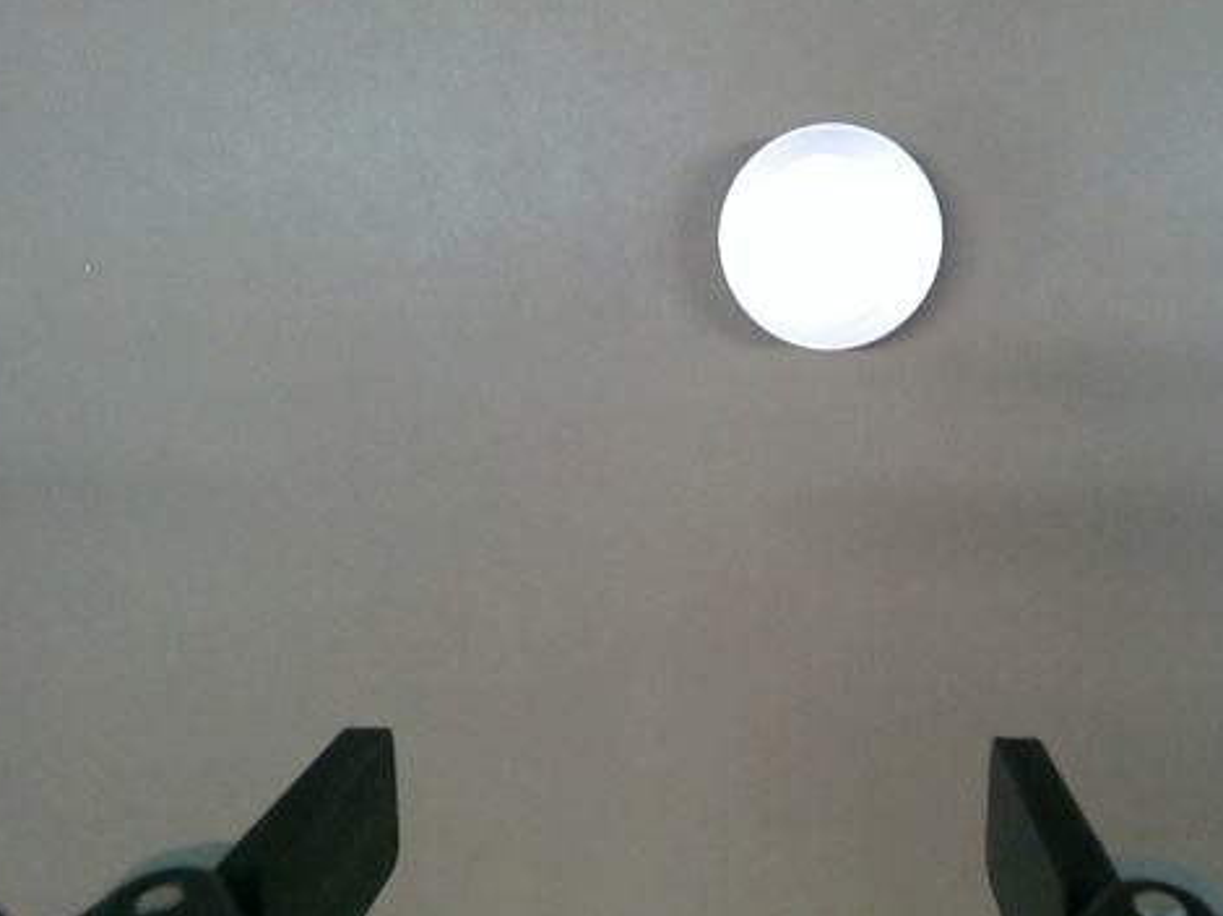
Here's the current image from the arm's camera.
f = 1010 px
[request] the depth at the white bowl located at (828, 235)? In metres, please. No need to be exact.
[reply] Its depth is about 0.56 m.
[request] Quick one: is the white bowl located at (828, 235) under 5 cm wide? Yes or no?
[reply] No
